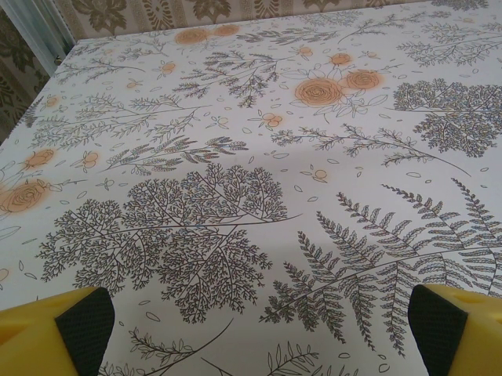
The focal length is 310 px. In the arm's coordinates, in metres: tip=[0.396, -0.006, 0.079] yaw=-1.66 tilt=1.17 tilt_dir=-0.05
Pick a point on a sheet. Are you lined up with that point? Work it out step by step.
Sheet: pixel (259, 180)
Where the gripper would land if lowered vertically: (272, 352)
Error right in the image ≈ -0.004 m
Error up in the image ≈ 0.105 m
Image right, in the arm's axes = (cos(yaw), sin(yaw)) = (cos(-1.66), sin(-1.66)) = (-0.089, -0.996)
Image up, in the arm's axes = (-sin(yaw), cos(yaw)) = (0.996, -0.089)
Move = error right * image right + error up * image up = -0.004 * (-0.089, -0.996) + 0.105 * (0.996, -0.089) = (0.105, -0.005) m
Goal = tip + move = (0.396, -0.006) + (0.105, -0.005) = (0.501, -0.011) m
Length of the move = sqrt(0.105^2 + (-0.005)^2) = 0.105 m
Lined up (within 0.02 m)? 0.105 >= 0.02, so no
